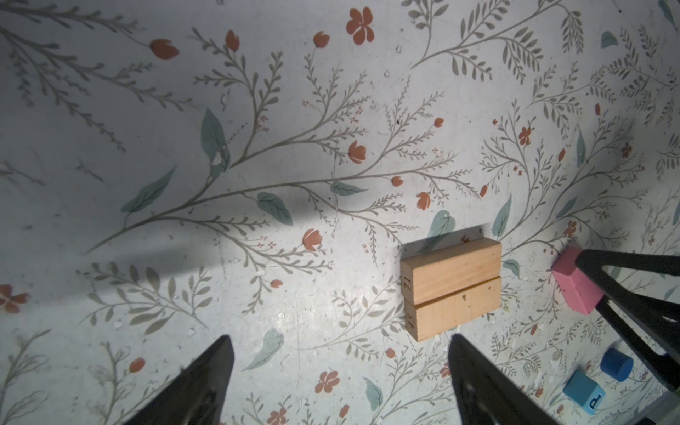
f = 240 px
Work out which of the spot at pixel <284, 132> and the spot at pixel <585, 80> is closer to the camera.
spot at pixel <284, 132>
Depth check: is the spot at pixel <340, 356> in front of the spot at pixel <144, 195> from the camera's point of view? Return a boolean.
false
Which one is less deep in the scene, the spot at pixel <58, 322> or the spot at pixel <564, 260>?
spot at pixel <58, 322>
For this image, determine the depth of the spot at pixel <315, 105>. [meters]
0.125
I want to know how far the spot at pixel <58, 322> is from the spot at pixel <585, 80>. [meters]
0.360
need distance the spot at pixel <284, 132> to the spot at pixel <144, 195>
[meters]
0.069
